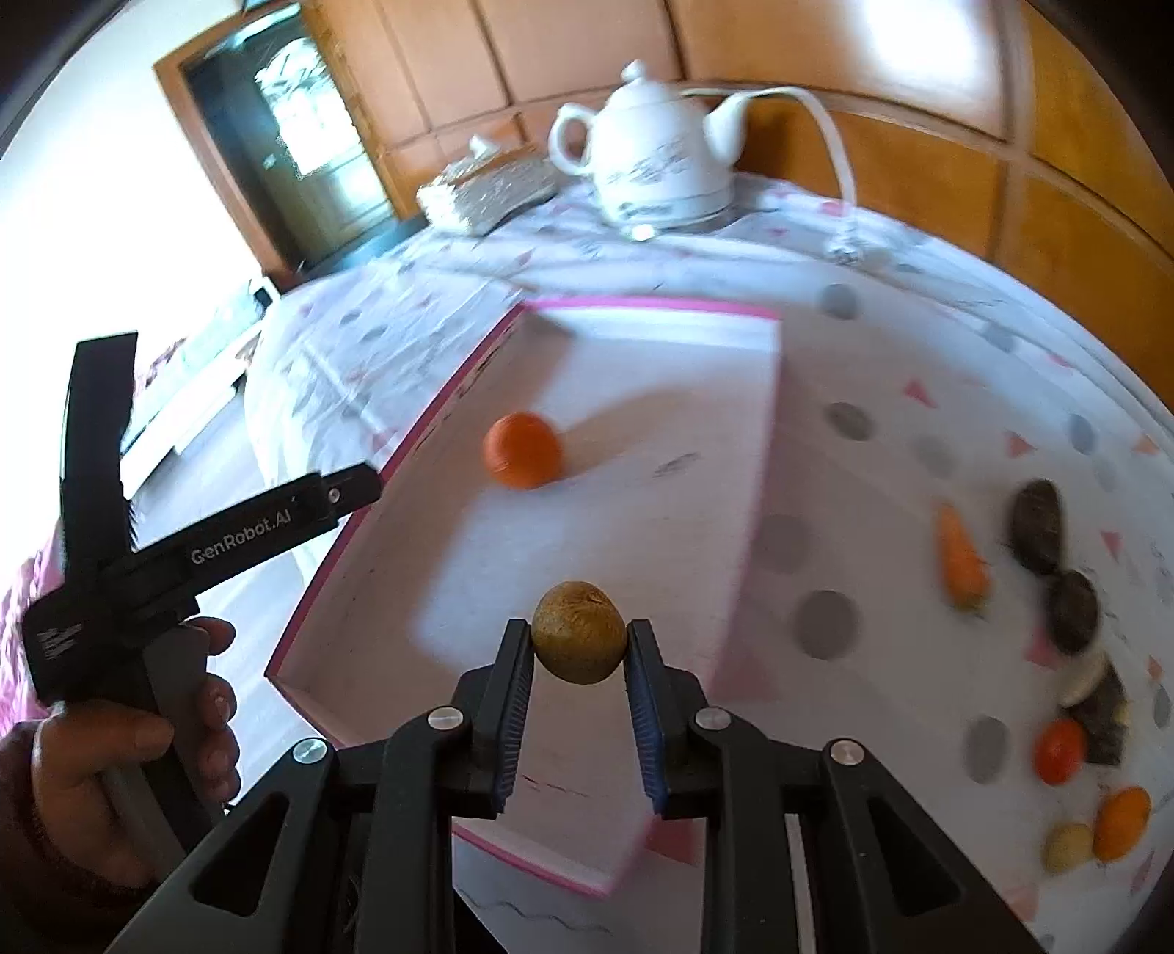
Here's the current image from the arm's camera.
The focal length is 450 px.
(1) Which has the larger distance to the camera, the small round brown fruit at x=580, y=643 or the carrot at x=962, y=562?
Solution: The carrot is the farther one.
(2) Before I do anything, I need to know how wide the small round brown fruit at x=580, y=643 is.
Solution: Around 0.023 m, I'd say.
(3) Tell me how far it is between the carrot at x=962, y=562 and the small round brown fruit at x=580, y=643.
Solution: Somewhere around 0.177 m.
